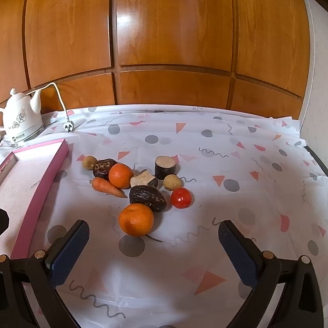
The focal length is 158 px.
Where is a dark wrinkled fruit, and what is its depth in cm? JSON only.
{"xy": [148, 198], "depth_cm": 18.2}
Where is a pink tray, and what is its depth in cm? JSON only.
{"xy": [41, 182], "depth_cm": 20.2}
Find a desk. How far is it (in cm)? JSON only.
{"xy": [246, 149], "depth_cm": 33.2}
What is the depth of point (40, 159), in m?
0.30
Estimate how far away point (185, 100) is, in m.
0.47
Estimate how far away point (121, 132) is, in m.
0.37
